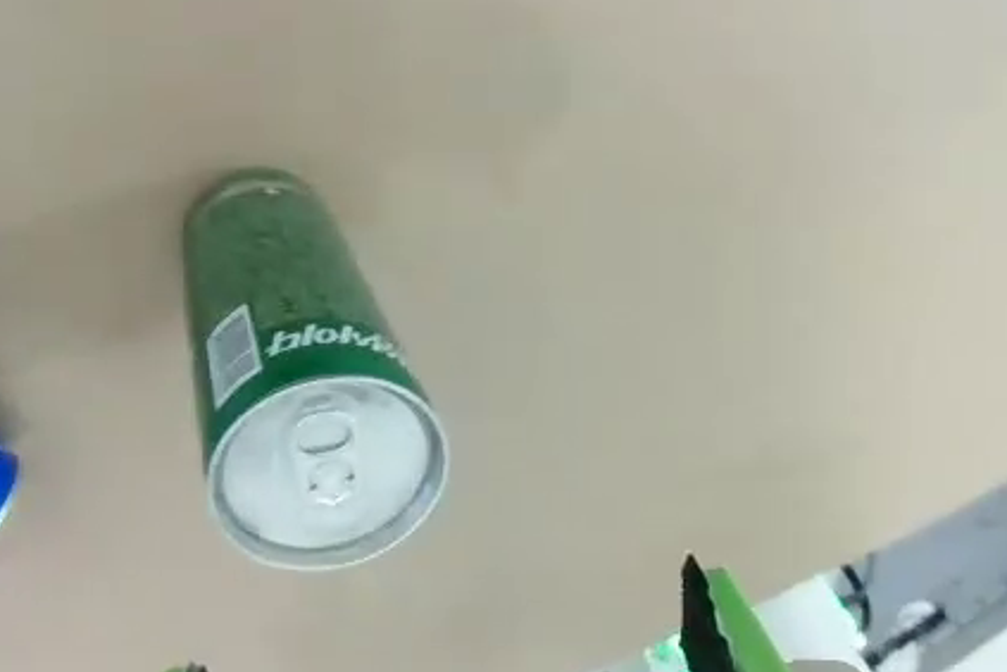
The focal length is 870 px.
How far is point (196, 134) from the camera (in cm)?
25.8
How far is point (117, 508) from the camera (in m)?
0.334
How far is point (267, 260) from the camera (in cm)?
21.2
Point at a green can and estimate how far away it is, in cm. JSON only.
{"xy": [305, 380], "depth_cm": 16.8}
